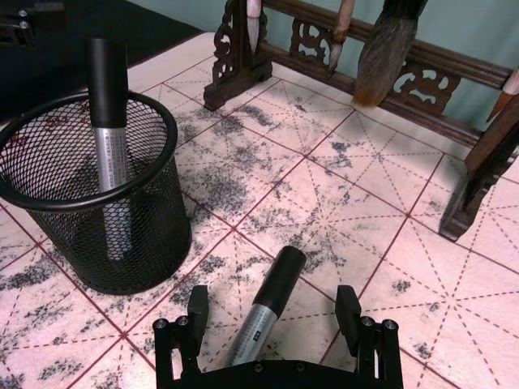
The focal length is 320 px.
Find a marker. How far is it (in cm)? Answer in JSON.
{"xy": [265, 310], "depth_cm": 18.8}
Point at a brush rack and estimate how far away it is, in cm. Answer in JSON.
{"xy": [243, 49], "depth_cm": 32.0}
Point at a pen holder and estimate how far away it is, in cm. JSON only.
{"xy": [138, 235], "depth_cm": 17.1}
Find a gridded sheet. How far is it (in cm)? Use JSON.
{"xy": [365, 203], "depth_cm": 26.2}
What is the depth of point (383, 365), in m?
0.120
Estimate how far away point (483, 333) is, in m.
0.197
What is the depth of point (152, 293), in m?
0.206
